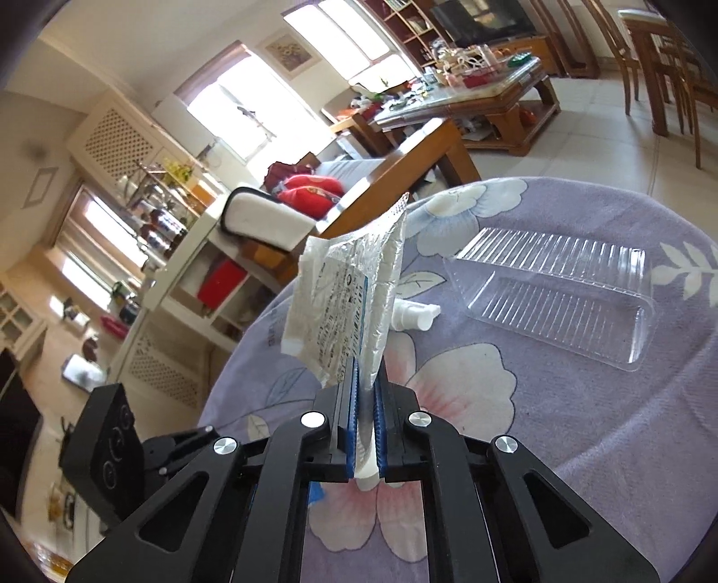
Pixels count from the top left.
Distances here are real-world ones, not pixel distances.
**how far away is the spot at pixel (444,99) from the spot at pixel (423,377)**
Close to 179.1 cm.

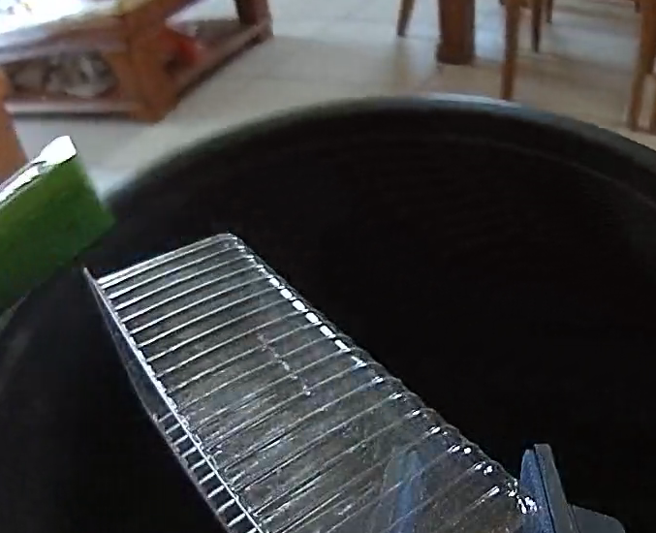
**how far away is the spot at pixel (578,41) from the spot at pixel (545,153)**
Close to 207.8 cm.

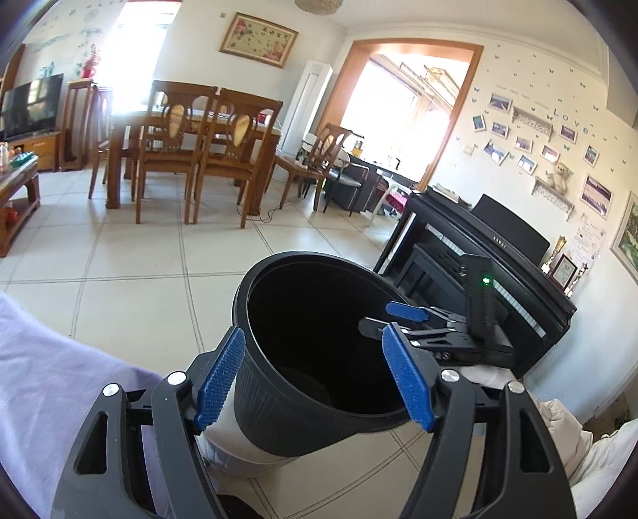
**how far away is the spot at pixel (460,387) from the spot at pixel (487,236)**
Close to 136.9 cm.

